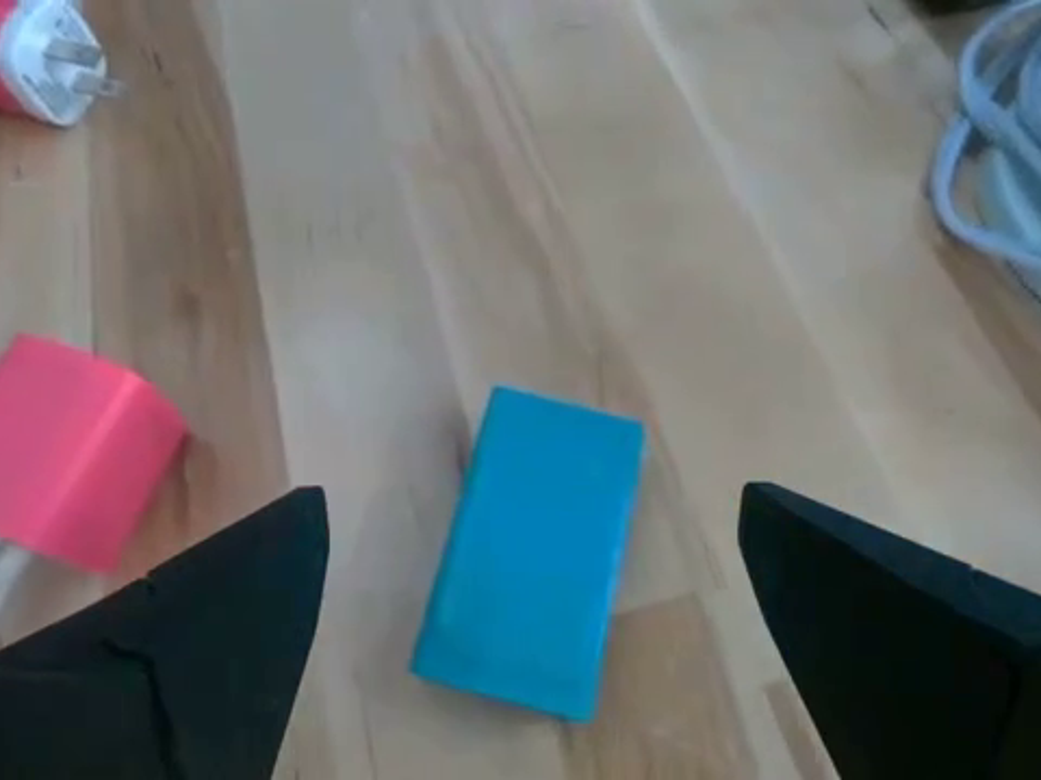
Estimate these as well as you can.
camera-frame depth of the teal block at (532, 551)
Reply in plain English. Roughly 136 mm from the viewpoint.
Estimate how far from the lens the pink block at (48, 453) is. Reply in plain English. 131 mm or so.
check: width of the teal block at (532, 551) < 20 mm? No.
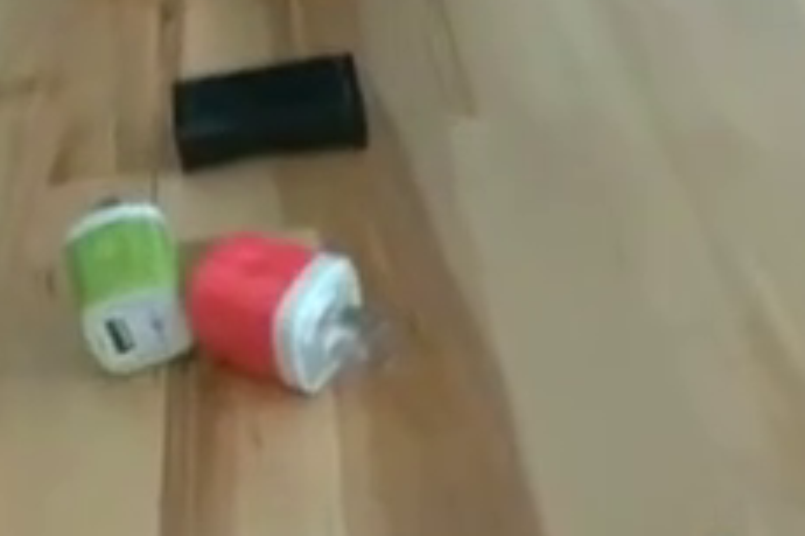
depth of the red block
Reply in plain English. Roughly 274 mm from the viewpoint.
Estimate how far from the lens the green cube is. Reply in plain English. 285 mm or so.
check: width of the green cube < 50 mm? Yes.
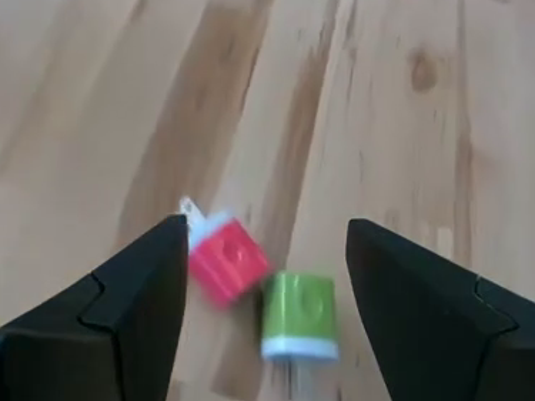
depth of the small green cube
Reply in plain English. Roughly 199 mm from the viewpoint.
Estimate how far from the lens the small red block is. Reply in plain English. 207 mm or so.
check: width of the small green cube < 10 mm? No.
